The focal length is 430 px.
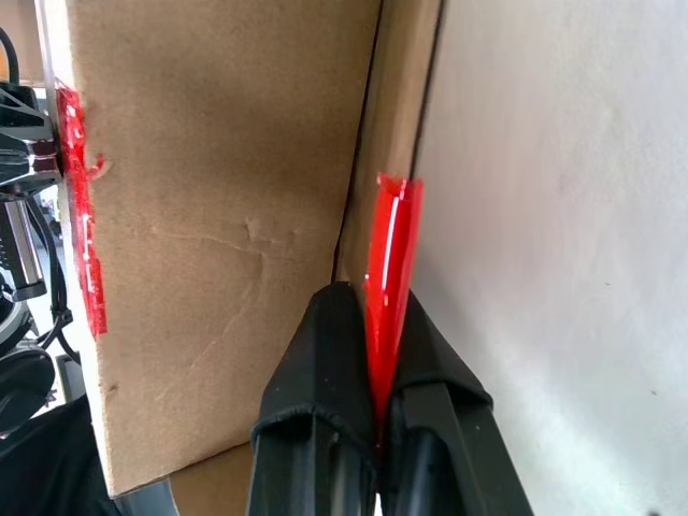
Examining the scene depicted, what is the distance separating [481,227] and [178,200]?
6.9cm

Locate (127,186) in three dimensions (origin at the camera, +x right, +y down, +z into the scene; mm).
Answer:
(-36, -11, 73)

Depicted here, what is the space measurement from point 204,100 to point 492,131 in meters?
0.062

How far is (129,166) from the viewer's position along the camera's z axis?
71 millimetres

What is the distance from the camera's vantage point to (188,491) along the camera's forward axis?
0.127m

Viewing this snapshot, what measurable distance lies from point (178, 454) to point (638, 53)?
14.5 centimetres

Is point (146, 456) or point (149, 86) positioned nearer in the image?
point (149, 86)

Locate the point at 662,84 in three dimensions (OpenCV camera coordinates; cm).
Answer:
(5.5, -2.9, 7.1)

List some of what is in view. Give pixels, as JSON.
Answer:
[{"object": "red tape", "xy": [389, 253]}]

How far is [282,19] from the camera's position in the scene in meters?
0.075

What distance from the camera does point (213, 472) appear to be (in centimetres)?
13.3

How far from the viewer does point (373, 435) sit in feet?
0.192

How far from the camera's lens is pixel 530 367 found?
0.330 feet

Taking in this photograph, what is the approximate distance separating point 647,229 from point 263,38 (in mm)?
78

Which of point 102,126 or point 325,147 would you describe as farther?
point 325,147

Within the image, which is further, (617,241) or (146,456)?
(146,456)

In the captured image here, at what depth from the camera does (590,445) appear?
93mm

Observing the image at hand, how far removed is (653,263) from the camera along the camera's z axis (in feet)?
0.255
